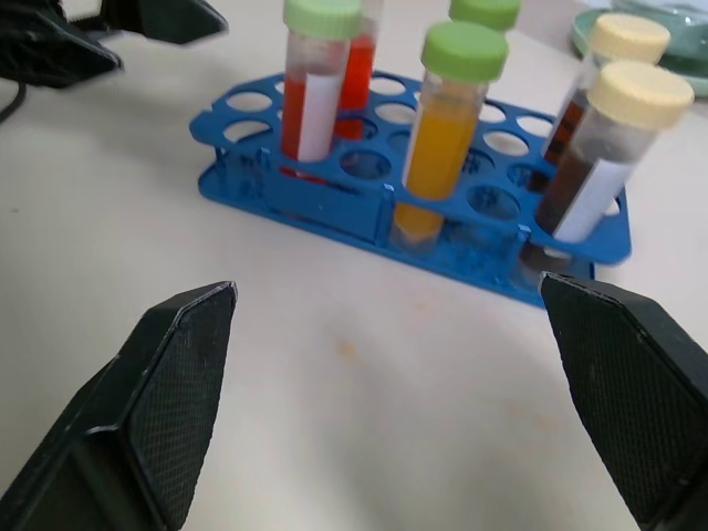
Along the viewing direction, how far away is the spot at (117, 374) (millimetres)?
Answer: about 61 millimetres
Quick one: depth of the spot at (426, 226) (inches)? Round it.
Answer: about 9 inches
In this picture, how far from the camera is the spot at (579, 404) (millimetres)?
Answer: about 84 millimetres
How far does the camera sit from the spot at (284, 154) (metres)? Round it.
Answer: about 0.26 metres
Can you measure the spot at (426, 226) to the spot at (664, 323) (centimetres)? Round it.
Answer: about 17 centimetres
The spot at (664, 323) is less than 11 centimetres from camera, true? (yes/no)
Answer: yes
